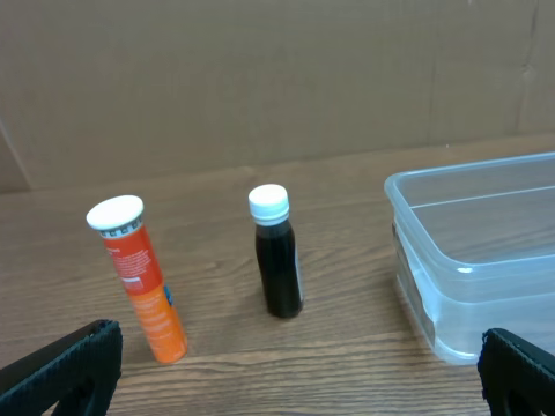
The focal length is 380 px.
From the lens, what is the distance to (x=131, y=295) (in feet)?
0.855

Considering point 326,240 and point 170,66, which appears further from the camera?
point 170,66

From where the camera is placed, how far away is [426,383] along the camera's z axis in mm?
249

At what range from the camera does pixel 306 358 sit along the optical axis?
282mm

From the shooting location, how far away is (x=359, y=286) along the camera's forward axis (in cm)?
34.2

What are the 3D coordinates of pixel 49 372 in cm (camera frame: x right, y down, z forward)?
(-4.2, 3.1, 7.2)

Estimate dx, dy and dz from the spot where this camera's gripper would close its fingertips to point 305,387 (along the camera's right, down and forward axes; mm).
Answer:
(15, 92, 166)

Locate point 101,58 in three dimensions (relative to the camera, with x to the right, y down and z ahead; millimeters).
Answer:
(-253, -216, 554)

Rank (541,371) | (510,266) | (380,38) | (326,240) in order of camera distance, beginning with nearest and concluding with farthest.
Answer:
(541,371) < (510,266) < (326,240) < (380,38)

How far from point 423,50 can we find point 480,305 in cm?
44.9

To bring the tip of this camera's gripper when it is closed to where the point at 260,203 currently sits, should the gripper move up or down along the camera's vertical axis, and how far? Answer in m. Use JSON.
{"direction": "up", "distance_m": 0.037}

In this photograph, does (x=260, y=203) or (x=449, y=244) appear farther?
(x=449, y=244)

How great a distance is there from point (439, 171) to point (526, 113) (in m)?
0.406

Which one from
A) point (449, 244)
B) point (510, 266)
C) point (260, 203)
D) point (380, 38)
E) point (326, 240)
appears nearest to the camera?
point (510, 266)

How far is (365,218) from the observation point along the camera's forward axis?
1.436 feet

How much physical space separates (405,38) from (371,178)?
0.693 feet

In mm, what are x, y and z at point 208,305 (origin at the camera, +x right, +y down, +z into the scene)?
(-63, 90, 348)

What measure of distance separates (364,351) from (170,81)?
470 mm

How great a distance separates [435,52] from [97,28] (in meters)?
0.484

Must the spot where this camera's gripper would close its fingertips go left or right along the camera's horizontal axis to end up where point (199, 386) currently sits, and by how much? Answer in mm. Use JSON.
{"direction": "left", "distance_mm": 62}

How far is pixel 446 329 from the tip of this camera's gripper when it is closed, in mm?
185

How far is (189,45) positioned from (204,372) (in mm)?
445

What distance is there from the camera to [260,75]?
0.561 metres

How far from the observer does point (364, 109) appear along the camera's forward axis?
582 mm

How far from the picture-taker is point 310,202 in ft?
1.604

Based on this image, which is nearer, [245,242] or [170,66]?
[245,242]

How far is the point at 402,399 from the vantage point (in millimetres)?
242
